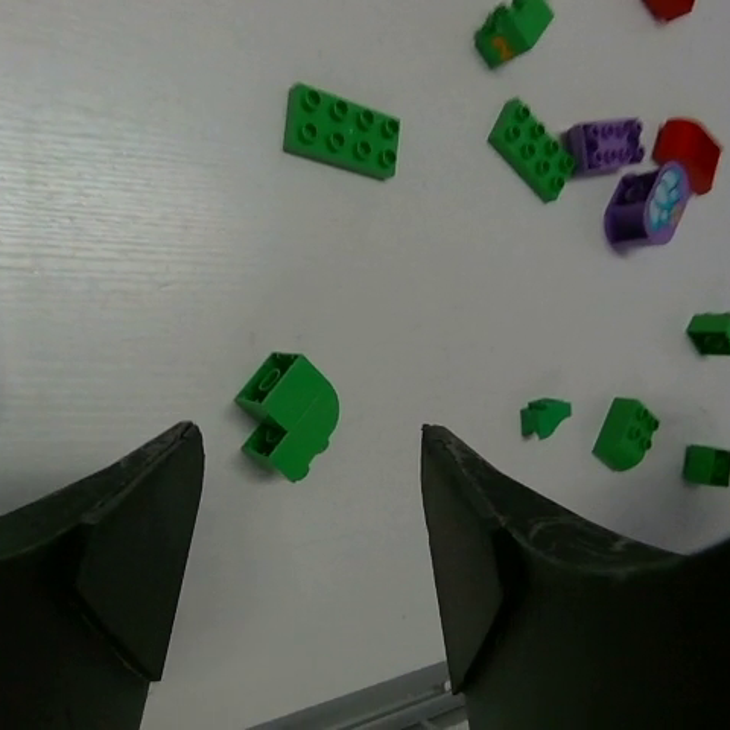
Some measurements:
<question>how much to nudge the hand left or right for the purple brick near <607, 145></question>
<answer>right by 18.9cm</answer>
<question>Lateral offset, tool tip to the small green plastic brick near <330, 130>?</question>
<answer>right by 0.4cm</answer>
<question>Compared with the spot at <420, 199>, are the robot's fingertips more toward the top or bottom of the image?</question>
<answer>bottom</answer>
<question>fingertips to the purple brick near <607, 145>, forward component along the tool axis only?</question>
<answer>28.9cm</answer>
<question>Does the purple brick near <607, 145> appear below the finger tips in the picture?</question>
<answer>no</answer>
